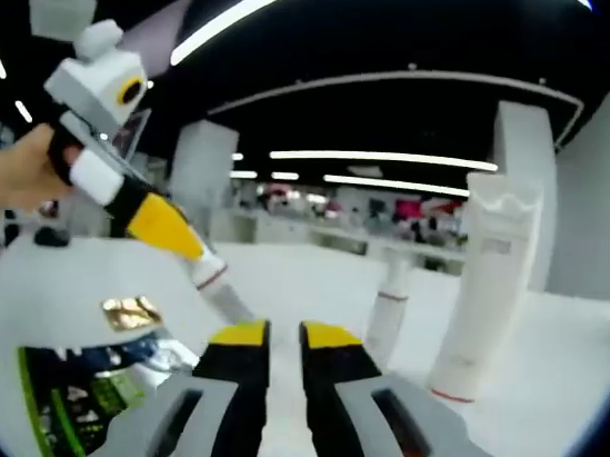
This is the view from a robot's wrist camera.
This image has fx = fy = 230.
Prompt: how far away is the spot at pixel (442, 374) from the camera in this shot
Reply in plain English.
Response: It's about 12.4 cm away.

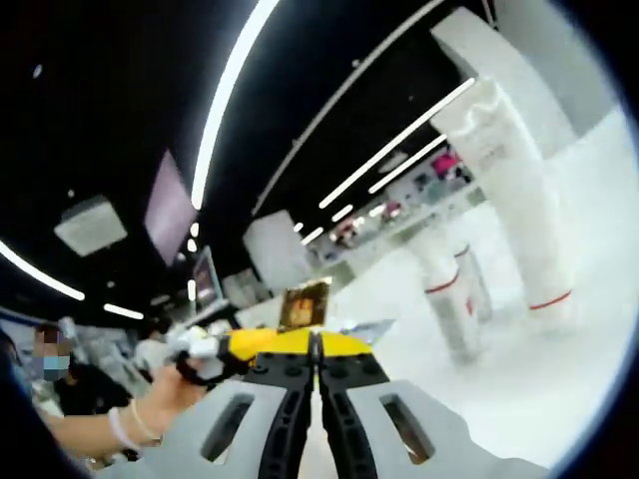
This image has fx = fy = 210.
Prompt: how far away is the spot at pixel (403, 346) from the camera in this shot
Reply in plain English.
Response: It's about 21.9 cm away.

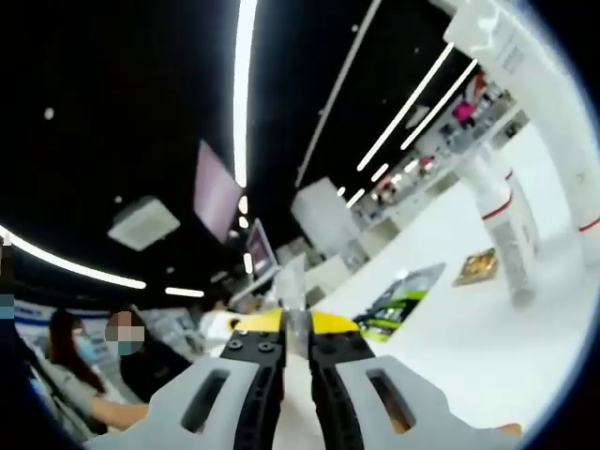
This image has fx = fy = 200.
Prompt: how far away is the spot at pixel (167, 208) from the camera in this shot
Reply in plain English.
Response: It's about 240.3 cm away.

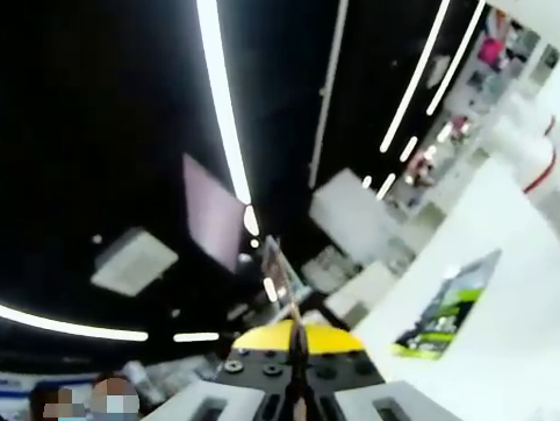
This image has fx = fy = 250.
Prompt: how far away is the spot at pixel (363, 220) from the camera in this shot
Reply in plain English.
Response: It's about 428.7 cm away.

